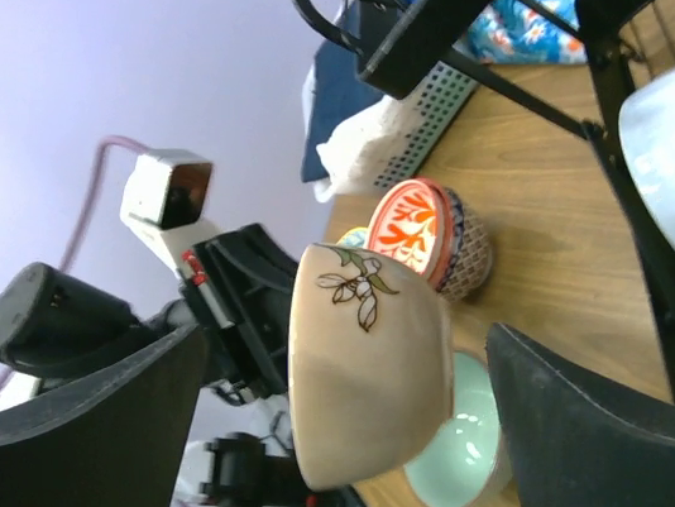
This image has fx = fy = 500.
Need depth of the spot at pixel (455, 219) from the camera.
41.0 centimeters

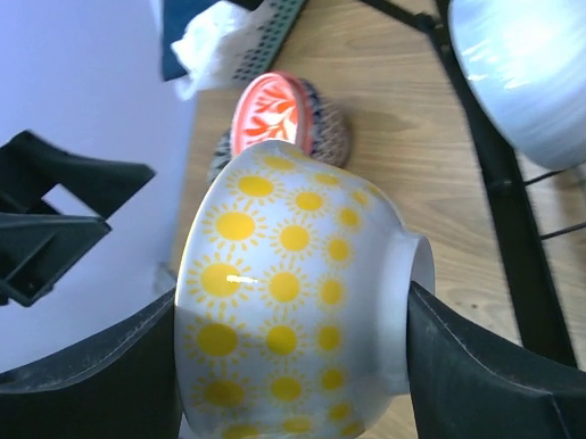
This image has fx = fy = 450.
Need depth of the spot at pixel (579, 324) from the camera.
27.0 centimeters

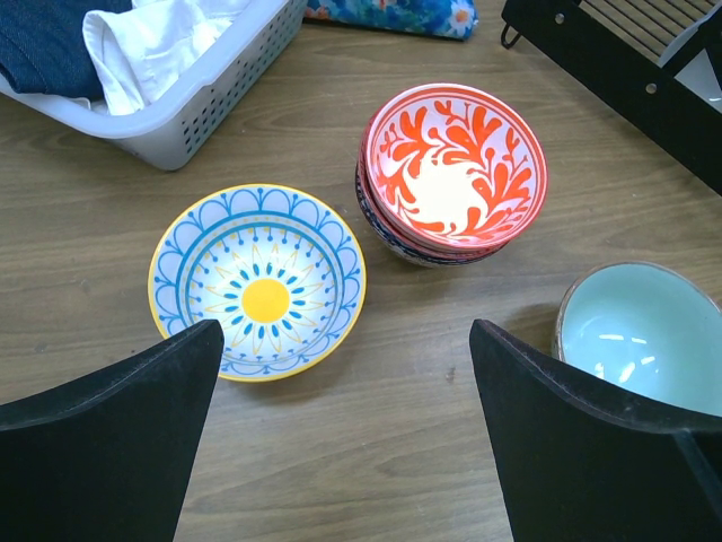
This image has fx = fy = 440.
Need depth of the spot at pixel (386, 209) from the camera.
25.3 centimeters

